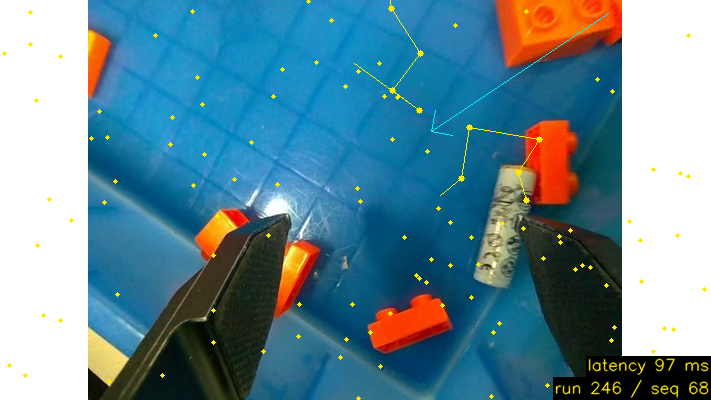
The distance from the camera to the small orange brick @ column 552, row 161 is 0.123 m.
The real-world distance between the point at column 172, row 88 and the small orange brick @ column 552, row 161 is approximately 0.177 m.
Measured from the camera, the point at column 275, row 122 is 0.155 m away.
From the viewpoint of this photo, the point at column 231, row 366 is 0.062 m away.
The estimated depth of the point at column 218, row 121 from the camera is 0.160 m.
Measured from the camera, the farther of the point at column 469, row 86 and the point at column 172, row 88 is the point at column 172, row 88.
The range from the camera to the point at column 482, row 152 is 0.138 m.
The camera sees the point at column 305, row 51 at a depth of 0.154 m.
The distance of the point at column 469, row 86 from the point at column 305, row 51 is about 0.077 m.
